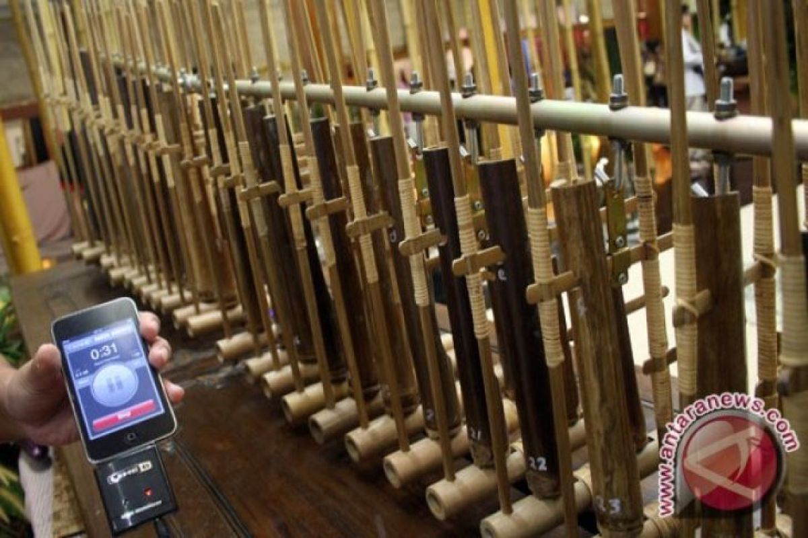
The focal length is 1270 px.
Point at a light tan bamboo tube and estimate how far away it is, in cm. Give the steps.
Location: (485, 481)
Edge pixels: (429, 506), (585, 435)
Size in pixels = sqrt((585 - 429)**2 + (506 - 435)**2) = 171 px
Physical size ~ 13.4 cm
Depth = focal length * physical size / size in pixels = 1270 * 13.4 / 171 = 99.5 cm
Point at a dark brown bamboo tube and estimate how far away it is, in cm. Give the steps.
Location: (522, 327)
Edge pixels: (495, 162), (546, 496)
Size in pixels = sqrt((546 - 495)**2 + (496 - 162)**2) = 338 px
Physical size ~ 24.5 cm
Depth = focal length * physical size / size in pixels = 1270 * 24.5 / 338 = 92.1 cm
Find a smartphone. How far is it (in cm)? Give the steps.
Location: (112, 380)
Edge pixels: (91, 307), (132, 449)
Size in pixels = sqrt((132 - 91)**2 + (449 - 307)**2) = 148 px
Physical size ~ 11.2 cm
Depth = focal length * physical size / size in pixels = 1270 * 11.2 / 148 = 96.1 cm
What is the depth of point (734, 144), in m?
0.745
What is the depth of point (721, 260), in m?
0.780
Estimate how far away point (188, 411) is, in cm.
131.6
